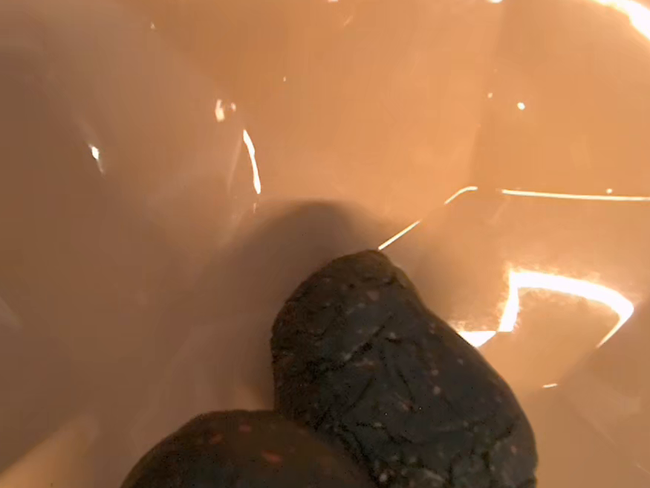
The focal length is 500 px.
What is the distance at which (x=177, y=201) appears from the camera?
113mm

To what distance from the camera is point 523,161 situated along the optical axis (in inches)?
6.05

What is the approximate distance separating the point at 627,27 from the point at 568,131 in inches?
1.17

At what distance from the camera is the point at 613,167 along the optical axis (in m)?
0.160

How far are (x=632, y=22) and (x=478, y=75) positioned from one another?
0.044 m

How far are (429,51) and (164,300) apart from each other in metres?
0.091

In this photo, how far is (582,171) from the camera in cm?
15.8

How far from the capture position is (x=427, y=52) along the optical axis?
13.8 cm

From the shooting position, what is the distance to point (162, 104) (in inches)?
4.20

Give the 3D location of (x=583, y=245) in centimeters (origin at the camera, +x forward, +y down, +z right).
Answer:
(15.7, 0.1, 7.0)

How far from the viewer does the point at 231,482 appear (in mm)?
72

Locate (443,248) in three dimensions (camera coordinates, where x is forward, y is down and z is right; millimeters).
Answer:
(149, 2, 31)

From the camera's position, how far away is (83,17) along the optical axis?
98 millimetres

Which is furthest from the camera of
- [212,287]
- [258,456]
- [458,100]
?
[458,100]

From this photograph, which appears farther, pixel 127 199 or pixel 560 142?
pixel 560 142

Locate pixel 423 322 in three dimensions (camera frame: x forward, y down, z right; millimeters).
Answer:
(120, 17, 21)

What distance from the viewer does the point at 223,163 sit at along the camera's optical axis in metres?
0.117

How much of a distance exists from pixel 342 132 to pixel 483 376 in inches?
2.47

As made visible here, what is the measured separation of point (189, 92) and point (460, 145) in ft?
0.253

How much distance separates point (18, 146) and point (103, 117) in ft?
0.060

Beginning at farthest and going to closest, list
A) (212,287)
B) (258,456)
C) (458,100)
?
(458,100), (212,287), (258,456)

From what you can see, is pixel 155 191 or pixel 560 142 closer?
pixel 155 191

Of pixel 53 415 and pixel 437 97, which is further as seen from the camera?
pixel 437 97
